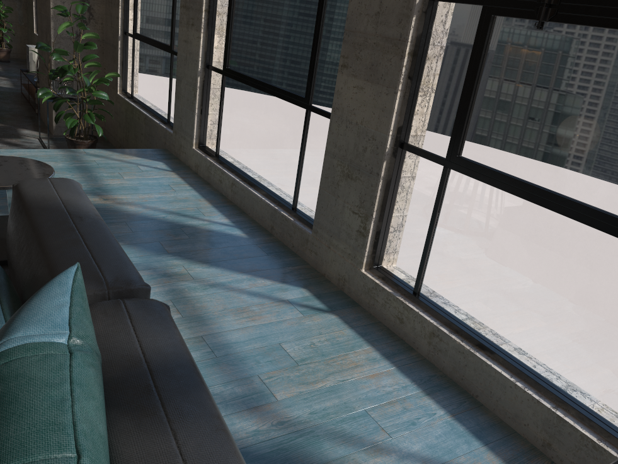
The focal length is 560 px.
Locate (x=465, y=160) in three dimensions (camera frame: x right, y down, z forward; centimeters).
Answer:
(62, -28, 223)

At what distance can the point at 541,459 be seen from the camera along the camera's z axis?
194cm

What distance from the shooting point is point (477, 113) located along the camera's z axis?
2.17 meters

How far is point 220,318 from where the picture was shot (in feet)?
8.11

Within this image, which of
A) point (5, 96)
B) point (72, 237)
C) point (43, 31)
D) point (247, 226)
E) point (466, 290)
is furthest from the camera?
point (5, 96)

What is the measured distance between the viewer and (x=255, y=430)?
1.85 metres

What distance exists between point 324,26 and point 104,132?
460 cm

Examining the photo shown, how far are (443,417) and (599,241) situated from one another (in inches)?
32.5

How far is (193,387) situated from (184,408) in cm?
6

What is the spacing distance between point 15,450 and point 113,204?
9.98ft

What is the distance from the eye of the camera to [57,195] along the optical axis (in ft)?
5.50

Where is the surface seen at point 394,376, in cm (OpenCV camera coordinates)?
(34, 58, 226)

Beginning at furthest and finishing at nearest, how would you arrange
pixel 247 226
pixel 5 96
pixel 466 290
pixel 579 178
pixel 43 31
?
1. pixel 5 96
2. pixel 43 31
3. pixel 247 226
4. pixel 466 290
5. pixel 579 178

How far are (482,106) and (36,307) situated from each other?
70.0 inches

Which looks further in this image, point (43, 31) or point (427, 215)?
point (43, 31)

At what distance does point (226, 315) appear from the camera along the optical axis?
98.5 inches

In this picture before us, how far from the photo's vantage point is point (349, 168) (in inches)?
109

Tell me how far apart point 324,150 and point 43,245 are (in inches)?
74.3

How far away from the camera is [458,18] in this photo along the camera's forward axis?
2214 mm

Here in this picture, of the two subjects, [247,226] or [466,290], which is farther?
[247,226]

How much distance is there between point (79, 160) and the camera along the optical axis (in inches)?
169

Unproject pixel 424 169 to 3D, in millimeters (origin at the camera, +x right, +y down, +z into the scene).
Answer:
(504, -272, 2434)

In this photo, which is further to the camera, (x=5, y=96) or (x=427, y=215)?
(x=5, y=96)
